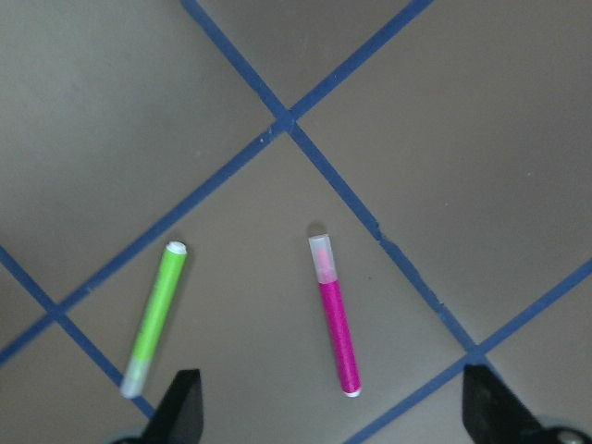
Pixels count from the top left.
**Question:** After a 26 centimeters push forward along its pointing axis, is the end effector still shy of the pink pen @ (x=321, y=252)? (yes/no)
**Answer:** No.

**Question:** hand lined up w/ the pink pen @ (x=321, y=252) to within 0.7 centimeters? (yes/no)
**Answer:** No.

